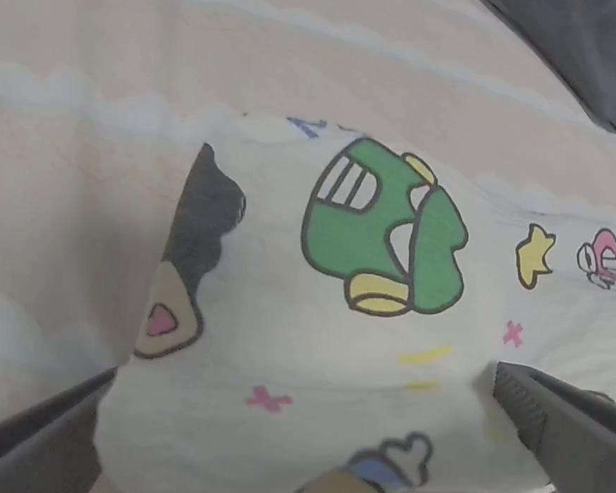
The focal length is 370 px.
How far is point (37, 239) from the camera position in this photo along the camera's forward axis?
0.086 metres

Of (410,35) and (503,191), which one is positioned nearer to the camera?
(503,191)

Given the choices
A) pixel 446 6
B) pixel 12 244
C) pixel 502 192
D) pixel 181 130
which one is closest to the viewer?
pixel 12 244

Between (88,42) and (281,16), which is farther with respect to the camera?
(281,16)

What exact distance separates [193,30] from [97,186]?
0.078 m

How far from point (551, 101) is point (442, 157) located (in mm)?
126

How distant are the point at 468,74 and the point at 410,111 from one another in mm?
62

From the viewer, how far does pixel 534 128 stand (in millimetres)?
173

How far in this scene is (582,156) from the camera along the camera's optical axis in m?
0.179

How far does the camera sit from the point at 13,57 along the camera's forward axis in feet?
0.330

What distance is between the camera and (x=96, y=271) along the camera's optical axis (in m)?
0.088

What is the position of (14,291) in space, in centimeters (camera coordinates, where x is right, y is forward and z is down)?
(-7.4, 8.0, 1.4)

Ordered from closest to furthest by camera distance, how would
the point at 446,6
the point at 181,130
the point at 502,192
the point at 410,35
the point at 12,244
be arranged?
the point at 12,244 < the point at 181,130 < the point at 502,192 < the point at 410,35 < the point at 446,6

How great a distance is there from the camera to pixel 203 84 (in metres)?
0.120

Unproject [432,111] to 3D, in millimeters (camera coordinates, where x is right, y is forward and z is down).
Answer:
(56, 151, -59)

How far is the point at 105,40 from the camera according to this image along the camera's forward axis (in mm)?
114

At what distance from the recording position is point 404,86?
0.151 meters

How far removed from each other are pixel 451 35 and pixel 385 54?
6.6 cm

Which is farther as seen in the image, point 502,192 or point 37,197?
point 502,192

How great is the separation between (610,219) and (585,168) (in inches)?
1.28

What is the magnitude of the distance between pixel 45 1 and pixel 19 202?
98 millimetres

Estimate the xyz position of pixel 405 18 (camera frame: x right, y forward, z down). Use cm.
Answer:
(5.5, 17.7, -12.6)

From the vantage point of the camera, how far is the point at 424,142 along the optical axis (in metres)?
0.141
